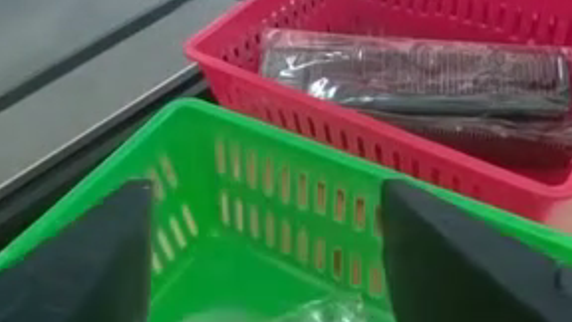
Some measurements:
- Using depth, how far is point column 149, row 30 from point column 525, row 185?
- 192.5 cm
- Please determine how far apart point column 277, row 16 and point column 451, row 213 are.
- 21.5 cm
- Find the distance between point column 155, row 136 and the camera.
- 22.1 cm
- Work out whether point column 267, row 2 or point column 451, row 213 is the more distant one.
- Point column 267, row 2
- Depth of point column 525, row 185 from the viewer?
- 19.0 cm
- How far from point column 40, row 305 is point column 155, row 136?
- 16.1 cm
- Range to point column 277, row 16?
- 29.5 cm
